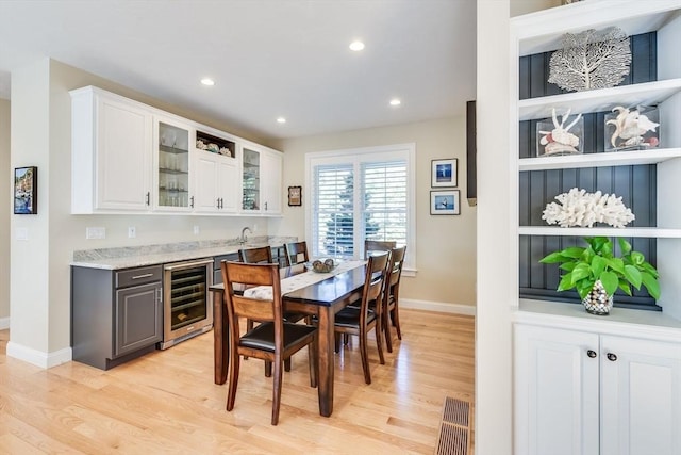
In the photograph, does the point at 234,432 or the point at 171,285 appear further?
the point at 171,285

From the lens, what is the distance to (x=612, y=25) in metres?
1.41

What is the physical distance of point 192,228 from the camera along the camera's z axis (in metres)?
4.25

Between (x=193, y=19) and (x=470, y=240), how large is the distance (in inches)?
149

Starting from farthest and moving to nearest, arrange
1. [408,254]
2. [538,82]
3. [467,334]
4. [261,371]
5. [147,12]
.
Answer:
[408,254] → [467,334] → [261,371] → [147,12] → [538,82]

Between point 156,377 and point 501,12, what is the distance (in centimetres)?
331

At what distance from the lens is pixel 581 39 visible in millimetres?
1475

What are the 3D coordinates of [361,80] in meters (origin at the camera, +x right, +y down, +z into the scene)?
(0.20, -1.43, 3.18)

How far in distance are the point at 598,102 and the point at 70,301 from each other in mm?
4096

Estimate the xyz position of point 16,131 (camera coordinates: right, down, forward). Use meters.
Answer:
(-2.99, -0.89, 3.02)

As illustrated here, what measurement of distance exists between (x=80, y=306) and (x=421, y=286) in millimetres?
3856

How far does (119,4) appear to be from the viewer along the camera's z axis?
2.07m

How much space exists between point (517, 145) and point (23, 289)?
408cm

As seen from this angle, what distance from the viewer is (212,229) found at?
15.0 ft

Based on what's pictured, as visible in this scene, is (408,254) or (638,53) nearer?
(638,53)

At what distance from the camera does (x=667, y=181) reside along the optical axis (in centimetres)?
145

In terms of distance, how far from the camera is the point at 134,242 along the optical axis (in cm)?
352

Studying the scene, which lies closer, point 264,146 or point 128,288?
point 128,288

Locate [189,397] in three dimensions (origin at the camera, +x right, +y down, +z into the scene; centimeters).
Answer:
(-106, 120, 231)

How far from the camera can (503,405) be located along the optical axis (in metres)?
1.49

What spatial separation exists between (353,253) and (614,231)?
3.74 meters

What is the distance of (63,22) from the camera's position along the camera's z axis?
7.47 feet

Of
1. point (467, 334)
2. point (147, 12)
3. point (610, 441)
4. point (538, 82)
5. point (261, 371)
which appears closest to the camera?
point (610, 441)
